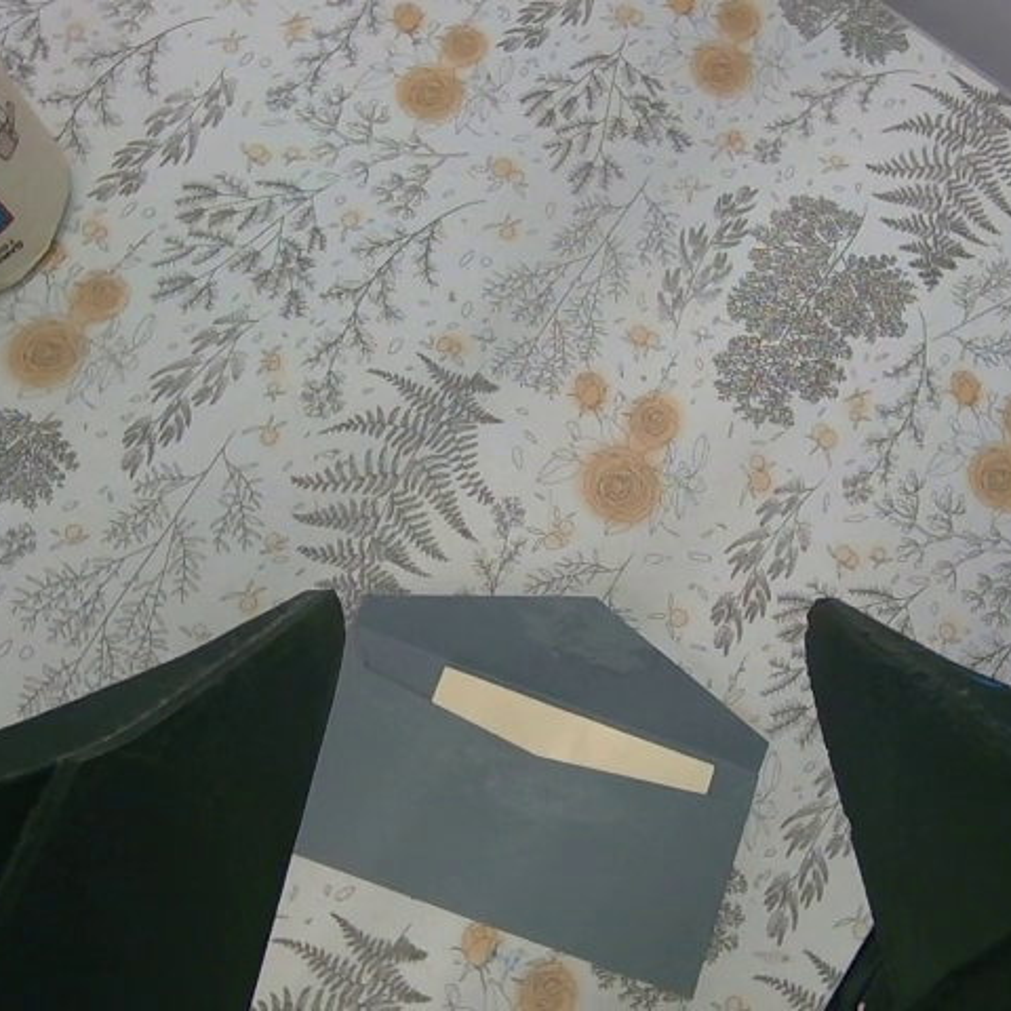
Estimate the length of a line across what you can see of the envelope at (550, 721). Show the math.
Actual size ~ 16.2 cm
Endpoints: (484, 921), (591, 599)
Apparent size = sqrt((591 - 484)**2 + (921 - 599)**2) = 339 px
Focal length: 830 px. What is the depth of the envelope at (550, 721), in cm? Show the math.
Distance from the camera = focal length * actual size / apparent size = 830 * 16.2 / 339 = 39.7 cm
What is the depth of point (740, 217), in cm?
49.2
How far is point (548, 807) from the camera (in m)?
0.406
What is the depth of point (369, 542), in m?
0.429
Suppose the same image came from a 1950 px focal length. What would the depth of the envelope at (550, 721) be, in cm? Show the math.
Distance from the camera = focal length * actual size / apparent size = 1950 * 16.2 / 339 = 93.2 cm
